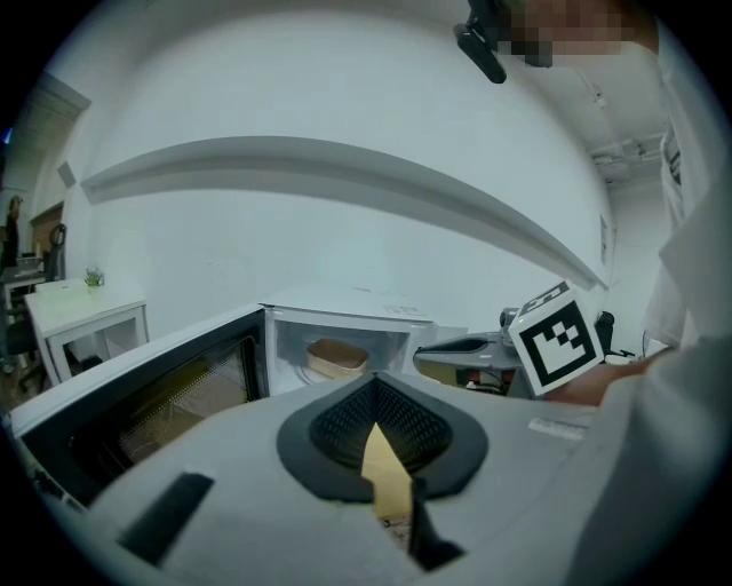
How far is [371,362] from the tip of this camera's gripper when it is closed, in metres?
0.425

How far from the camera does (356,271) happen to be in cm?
69.5

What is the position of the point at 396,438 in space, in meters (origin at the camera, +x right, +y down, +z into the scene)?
(0.016, 0.084, 0.080)

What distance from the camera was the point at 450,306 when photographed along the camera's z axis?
31.04 inches

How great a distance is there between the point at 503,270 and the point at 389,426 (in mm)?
1063

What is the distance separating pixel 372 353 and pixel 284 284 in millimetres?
434

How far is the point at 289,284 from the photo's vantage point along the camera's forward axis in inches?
25.89

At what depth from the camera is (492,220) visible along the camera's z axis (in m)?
0.765

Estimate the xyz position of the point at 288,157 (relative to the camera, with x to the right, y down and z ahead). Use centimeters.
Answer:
(-32.5, -54.7, 56.5)

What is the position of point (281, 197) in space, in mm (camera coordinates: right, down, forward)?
(-348, -377, 603)

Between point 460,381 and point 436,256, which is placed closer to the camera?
point 460,381

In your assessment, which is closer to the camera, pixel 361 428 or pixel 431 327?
pixel 361 428

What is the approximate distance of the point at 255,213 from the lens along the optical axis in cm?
59.4

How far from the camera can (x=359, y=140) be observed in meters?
0.474

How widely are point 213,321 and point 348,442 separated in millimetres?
231

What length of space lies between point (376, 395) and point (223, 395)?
0.879ft

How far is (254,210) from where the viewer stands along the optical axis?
59.1 cm

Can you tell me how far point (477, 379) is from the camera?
149mm

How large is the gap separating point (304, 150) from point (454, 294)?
890 mm

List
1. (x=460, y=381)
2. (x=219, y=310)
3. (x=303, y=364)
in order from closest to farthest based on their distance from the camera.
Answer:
(x=460, y=381) < (x=303, y=364) < (x=219, y=310)

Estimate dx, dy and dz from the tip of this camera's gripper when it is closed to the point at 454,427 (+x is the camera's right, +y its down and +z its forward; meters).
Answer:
(0.024, -0.002, -0.059)

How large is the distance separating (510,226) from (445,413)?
1.151 m

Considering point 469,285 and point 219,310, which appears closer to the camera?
point 219,310

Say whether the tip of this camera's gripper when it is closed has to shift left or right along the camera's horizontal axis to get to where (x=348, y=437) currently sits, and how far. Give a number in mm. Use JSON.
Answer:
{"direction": "left", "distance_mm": 19}

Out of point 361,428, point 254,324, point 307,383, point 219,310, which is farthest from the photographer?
point 219,310

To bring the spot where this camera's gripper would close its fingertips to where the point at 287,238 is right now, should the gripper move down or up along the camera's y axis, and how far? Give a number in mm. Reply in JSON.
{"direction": "up", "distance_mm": 261}

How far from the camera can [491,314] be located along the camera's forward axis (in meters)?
0.844
